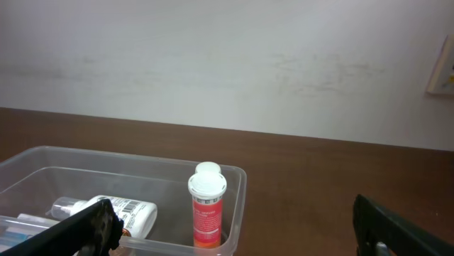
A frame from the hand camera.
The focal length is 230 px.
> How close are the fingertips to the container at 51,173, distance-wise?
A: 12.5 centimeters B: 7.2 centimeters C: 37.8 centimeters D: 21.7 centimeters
C
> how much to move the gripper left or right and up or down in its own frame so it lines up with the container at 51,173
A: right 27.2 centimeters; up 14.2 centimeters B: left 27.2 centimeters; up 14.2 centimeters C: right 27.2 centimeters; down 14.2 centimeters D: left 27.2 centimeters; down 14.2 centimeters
D
